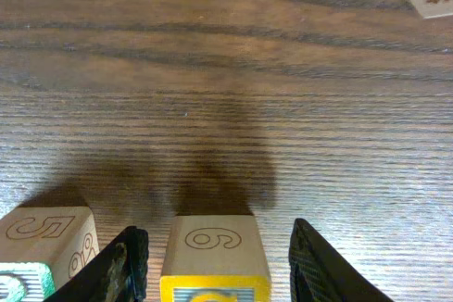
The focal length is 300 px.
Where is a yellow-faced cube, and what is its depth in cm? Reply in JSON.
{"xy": [214, 269], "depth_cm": 8.0}
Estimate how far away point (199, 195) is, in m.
0.107
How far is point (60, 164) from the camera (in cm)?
10.5
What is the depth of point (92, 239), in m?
0.108
